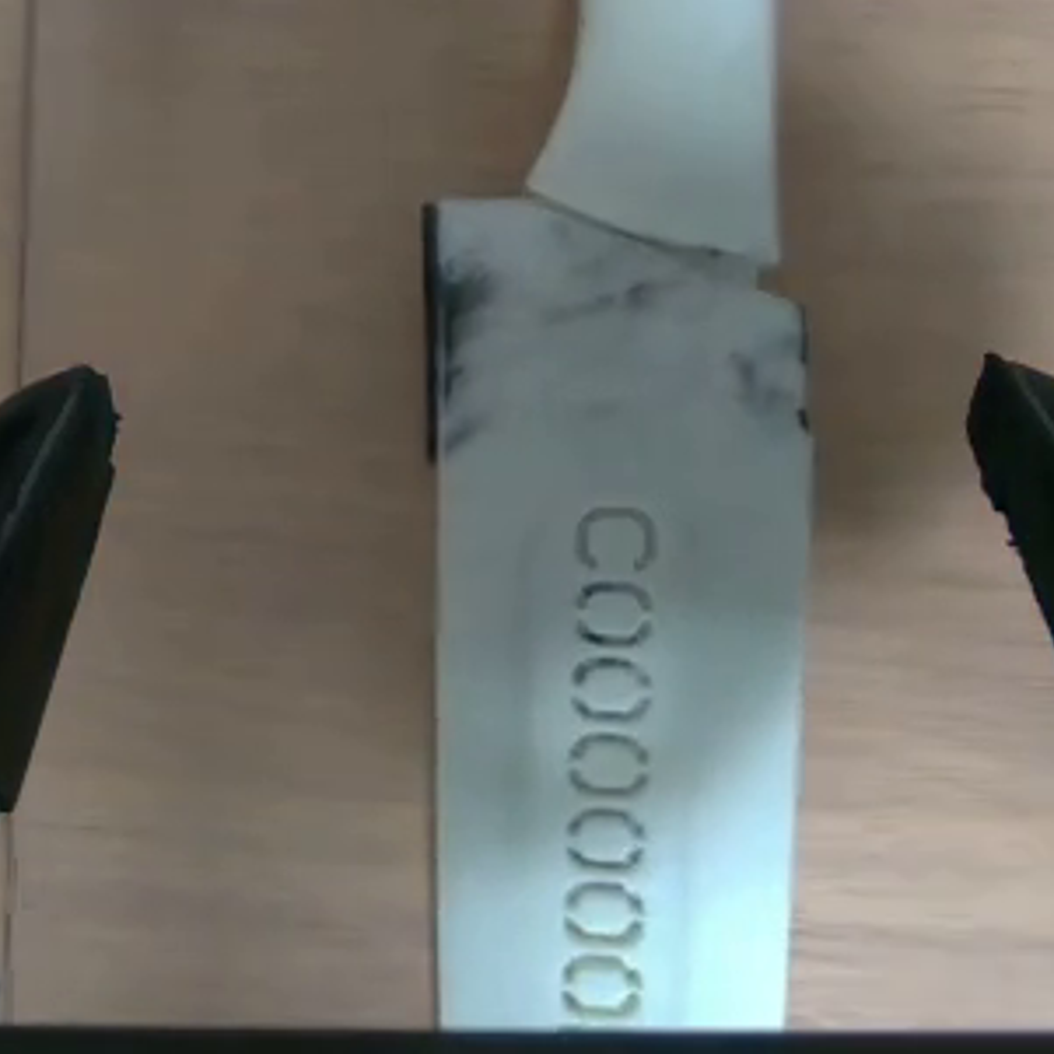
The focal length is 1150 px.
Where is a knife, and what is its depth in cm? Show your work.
Location: (621, 425)
Edge pixels: (431, 415), (802, 408)
Apparent size = √((802 − 431)² + (415 − 408)²) = 371 px
Real size ≈ 4.7 cm
Depth = focal length × real size / apparent size = 1150 × 4.7 / 371 = 14.6 cm
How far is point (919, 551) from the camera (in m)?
0.156
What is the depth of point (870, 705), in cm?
15.6
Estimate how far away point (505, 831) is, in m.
0.147
